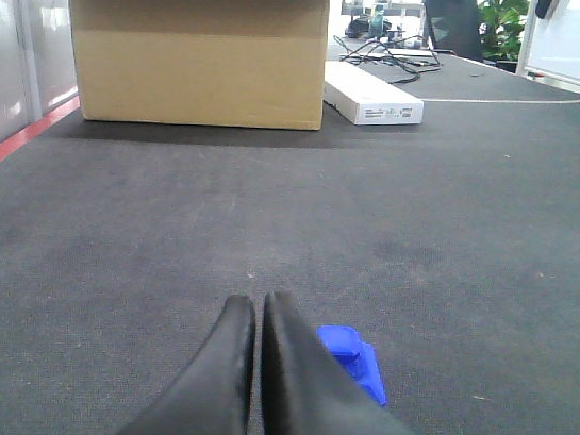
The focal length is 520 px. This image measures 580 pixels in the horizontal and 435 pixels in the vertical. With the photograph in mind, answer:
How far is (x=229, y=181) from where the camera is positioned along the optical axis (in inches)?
28.38

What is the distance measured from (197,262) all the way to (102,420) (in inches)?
7.96

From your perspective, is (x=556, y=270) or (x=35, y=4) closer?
(x=556, y=270)

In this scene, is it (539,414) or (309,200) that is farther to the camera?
(309,200)

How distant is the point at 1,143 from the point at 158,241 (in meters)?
0.521

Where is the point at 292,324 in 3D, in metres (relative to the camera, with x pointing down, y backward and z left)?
(0.020, -0.101, 0.000)

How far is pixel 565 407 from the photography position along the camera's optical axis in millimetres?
361

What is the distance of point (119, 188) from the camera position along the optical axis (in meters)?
0.675

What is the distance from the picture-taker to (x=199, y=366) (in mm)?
86

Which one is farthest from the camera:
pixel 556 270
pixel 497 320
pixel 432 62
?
pixel 432 62

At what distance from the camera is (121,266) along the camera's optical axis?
49.3 centimetres

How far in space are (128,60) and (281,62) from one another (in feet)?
0.906

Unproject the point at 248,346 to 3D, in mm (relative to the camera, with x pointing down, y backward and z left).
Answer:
(23, -95, 7)

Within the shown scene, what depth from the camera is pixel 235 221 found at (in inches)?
23.63

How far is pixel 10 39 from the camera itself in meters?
0.922

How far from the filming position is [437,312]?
1.489 ft

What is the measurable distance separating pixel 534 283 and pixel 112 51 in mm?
772

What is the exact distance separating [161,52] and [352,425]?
3.094 feet

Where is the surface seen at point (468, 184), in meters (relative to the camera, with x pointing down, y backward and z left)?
(-0.047, -0.754, -0.250)

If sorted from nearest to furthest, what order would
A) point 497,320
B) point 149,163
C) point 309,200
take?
1. point 497,320
2. point 309,200
3. point 149,163

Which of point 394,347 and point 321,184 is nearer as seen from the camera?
point 394,347

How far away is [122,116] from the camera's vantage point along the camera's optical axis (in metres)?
0.972

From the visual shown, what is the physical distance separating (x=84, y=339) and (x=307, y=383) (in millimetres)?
355
